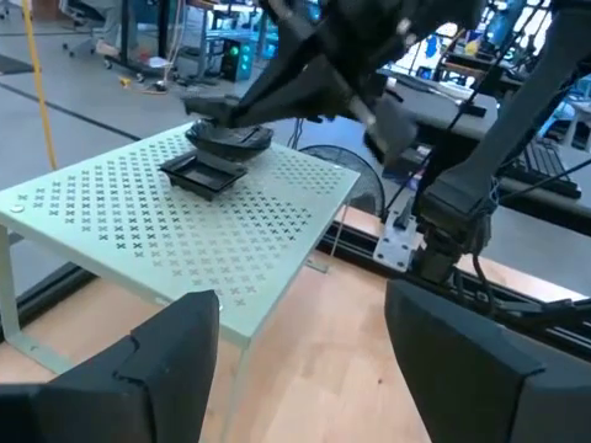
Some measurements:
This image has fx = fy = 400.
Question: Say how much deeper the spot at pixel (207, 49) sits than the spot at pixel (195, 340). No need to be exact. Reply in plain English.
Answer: Compared with the spot at pixel (195, 340), the spot at pixel (207, 49) is farther from the lens by 171 inches.

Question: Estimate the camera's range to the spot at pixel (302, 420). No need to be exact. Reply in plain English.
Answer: From where the picture was taken, the spot at pixel (302, 420) is about 14 inches away.

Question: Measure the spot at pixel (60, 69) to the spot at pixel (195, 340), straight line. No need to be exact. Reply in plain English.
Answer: Measured in 3D, the distance from the spot at pixel (60, 69) to the spot at pixel (195, 340) is 180 inches.

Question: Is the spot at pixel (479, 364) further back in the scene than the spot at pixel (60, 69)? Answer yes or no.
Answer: no

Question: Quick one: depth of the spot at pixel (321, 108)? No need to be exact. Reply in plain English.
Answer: The spot at pixel (321, 108) lies at roughly 12 inches from the camera.

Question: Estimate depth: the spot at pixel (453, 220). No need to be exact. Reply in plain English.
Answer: The range from the camera to the spot at pixel (453, 220) is 20 inches.

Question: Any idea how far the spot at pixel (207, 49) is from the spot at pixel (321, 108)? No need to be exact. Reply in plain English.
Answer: The actual distance between the spot at pixel (207, 49) and the spot at pixel (321, 108) is close to 182 inches.

